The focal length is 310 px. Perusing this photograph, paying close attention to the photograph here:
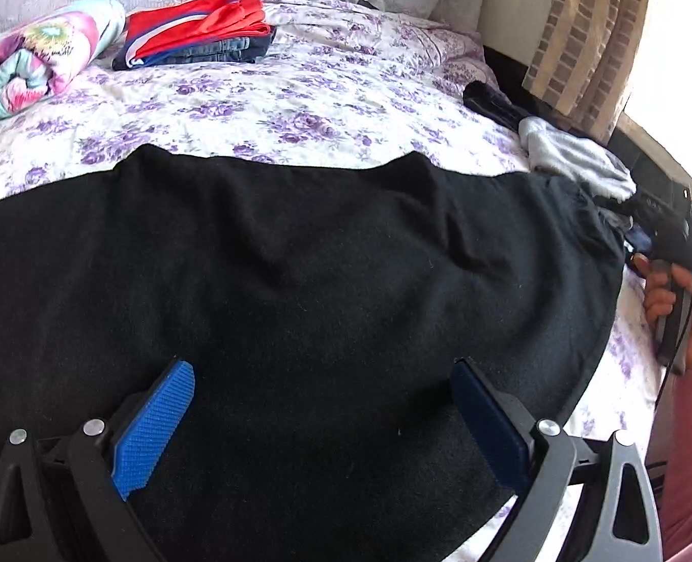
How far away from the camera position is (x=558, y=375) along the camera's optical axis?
0.439 ft

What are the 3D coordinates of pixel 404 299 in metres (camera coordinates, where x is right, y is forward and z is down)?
(0.027, 0.141, 0.008)

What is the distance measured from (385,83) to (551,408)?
0.522m

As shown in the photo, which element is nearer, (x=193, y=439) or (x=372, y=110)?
(x=193, y=439)

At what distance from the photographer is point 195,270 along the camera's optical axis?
12.0 centimetres

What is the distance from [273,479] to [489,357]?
0.342ft

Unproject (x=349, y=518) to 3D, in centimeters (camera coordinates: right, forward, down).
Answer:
(0.3, 7.8, 7.5)

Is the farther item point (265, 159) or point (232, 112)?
point (232, 112)

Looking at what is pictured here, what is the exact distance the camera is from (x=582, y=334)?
15.8cm

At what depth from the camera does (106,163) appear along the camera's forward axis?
0.514 feet

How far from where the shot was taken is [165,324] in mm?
101

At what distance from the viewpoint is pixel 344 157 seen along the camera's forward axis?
22.7cm

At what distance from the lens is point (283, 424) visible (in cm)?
9.2

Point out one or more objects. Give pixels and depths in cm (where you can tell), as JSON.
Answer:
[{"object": "rolled floral blanket", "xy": [8, 68]}, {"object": "purple-flowered bed sheet", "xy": [272, 109], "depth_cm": 25.7}, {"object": "curtain", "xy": [588, 32]}]

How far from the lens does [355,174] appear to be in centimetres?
20.1

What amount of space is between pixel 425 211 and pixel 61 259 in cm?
20.3

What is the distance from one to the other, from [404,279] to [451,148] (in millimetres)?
237

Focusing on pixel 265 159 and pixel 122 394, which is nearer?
pixel 122 394
